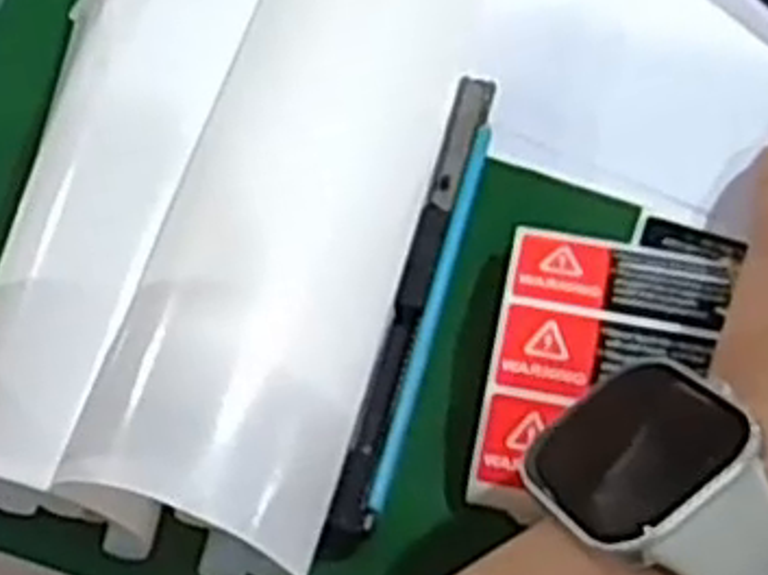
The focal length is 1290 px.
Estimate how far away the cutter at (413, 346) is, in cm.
33.5
